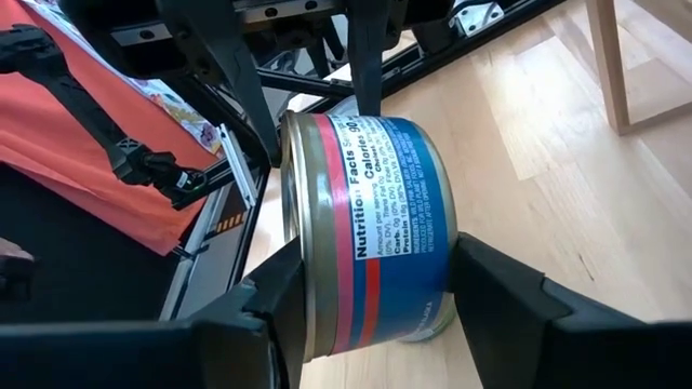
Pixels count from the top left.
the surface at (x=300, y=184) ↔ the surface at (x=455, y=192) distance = 12 inches
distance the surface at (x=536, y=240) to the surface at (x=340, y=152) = 10 inches
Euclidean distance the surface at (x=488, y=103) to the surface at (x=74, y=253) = 87 inches
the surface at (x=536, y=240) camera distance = 11 inches
